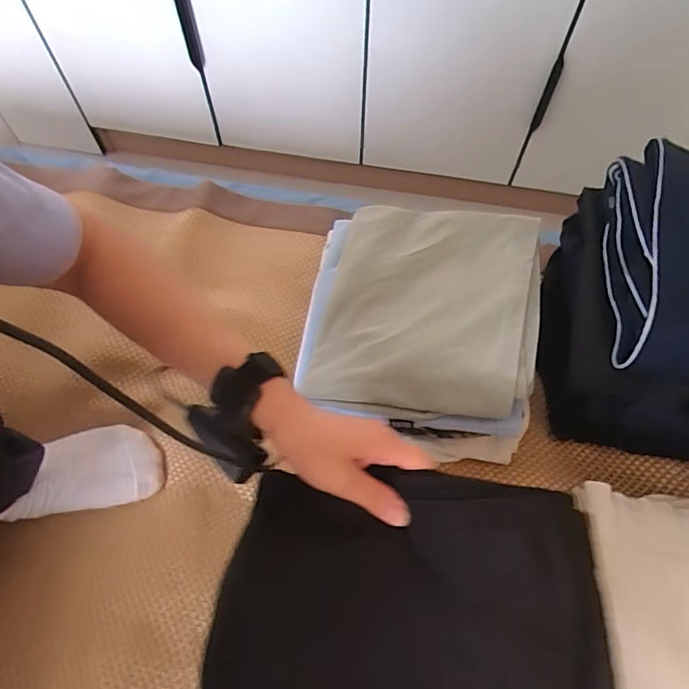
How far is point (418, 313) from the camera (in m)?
0.494
